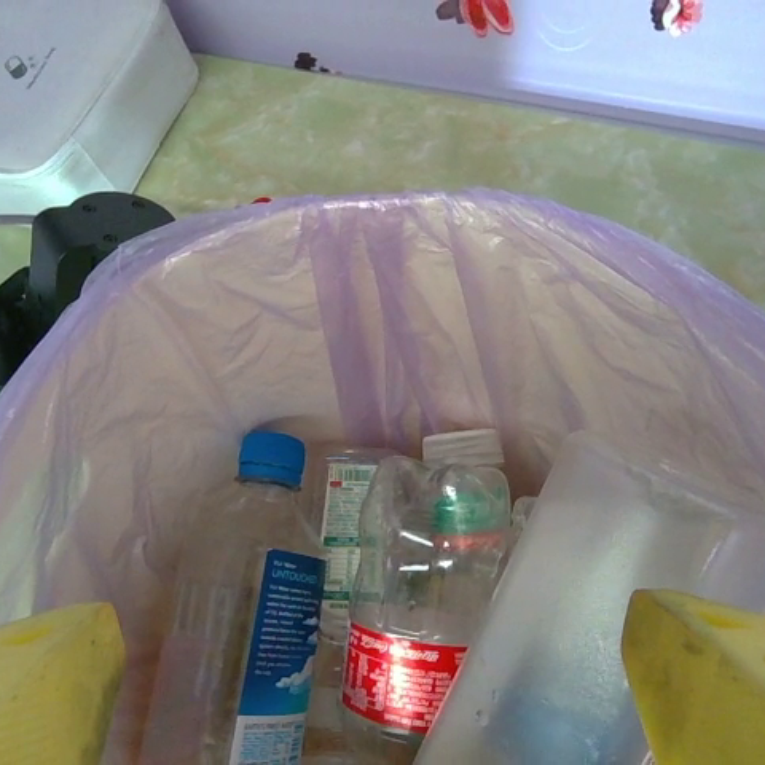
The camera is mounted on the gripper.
Does the red-and-white label seen at [399, 678] appear on the left or right relative to the tool tip?
Answer:
Easy: right.
Fingertips: closer than 30 cm to the bin seen at [367, 319]?
Answer:
Yes
How much does the wrist need to advance for the fingertips to be even with the red-and-white label seen at [399, 678]? I need it in centimeters.
Answer:
9.0 cm forward.
